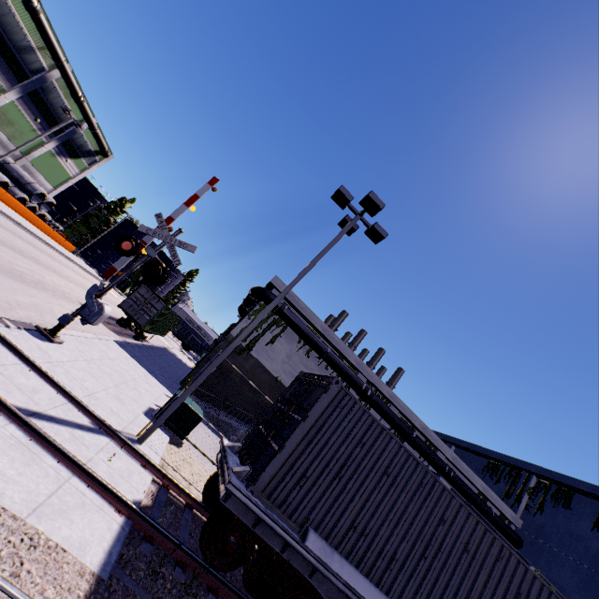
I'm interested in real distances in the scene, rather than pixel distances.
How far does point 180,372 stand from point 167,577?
23.5 m

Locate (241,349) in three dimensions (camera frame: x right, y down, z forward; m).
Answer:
(-4.45, 3.87, 23.16)

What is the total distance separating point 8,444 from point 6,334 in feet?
13.1

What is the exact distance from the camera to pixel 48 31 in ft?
91.6

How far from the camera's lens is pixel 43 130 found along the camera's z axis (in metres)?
36.6

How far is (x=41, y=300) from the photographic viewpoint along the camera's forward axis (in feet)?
41.5

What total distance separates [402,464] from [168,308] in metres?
20.7

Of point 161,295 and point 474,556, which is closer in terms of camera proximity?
point 474,556

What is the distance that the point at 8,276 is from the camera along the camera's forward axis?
11922 millimetres

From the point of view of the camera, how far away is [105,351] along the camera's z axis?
41.5 feet

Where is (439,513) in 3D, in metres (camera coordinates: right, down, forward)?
(3.02, 4.61, 6.46)

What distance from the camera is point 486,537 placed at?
6.63 m

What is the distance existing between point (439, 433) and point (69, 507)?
4470cm

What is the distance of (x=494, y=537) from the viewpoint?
22.0 feet

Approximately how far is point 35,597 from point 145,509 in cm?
319

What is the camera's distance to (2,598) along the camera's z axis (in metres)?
2.62

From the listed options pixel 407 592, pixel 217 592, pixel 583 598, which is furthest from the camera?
pixel 583 598

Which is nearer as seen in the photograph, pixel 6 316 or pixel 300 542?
pixel 300 542

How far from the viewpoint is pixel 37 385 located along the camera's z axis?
20.4 feet

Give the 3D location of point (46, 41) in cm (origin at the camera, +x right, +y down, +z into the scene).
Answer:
(-2417, -2462, 2859)

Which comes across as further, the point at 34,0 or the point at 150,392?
the point at 34,0

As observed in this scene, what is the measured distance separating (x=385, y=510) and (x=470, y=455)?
37680mm

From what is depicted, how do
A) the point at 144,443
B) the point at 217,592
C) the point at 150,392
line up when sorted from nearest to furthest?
1. the point at 217,592
2. the point at 144,443
3. the point at 150,392
